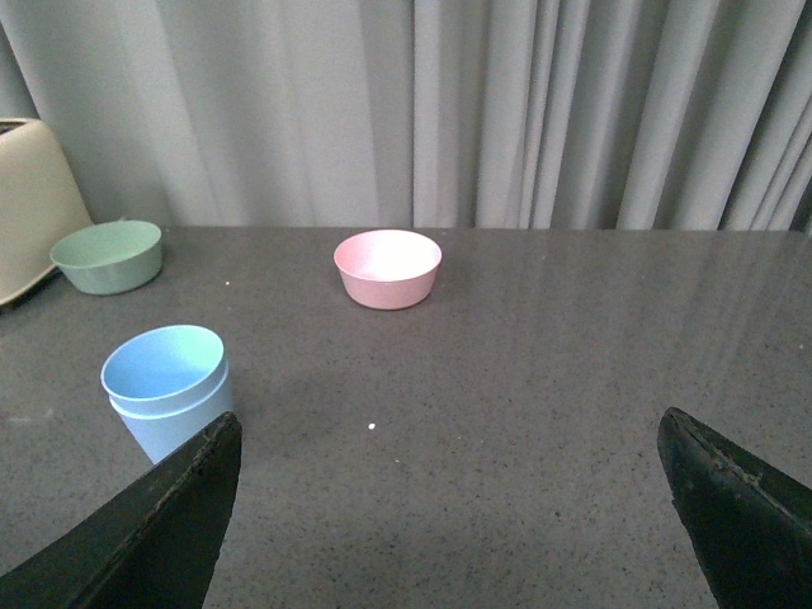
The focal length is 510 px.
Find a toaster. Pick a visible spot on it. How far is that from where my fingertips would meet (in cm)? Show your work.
Where the fingertips would meet: pixel (446, 424), depth ≈ 10.0 cm
Toaster: pixel (43, 208), depth ≈ 61.4 cm
Forward = object depth − fingertip depth = 61.4 − 10.0 = 51.4 cm
Right of the fingertips ≈ -45.3 cm
Down from the fingertips ≈ -14.8 cm
Total distance = √(forward² + right² + down²) = √(51.4² + (-45.3)² + (-14.8)²) = 70.1 cm
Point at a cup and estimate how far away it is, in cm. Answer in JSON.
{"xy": [165, 381], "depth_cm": 37.6}
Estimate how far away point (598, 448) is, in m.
0.395
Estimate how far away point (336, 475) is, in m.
0.373
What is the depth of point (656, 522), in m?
0.342
